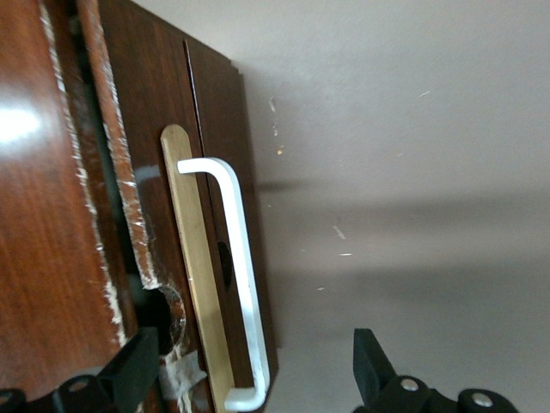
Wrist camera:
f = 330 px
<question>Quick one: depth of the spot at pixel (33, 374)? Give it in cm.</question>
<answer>17.8 centimetres</answer>
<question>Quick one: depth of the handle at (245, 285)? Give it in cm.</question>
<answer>19.9 centimetres</answer>
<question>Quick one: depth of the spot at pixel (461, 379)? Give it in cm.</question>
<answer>34.4 centimetres</answer>
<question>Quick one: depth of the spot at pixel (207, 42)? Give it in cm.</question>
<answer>32.6 centimetres</answer>
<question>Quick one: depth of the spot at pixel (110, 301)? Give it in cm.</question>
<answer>15.6 centimetres</answer>
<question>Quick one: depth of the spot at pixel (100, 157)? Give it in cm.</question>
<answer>15.1 centimetres</answer>
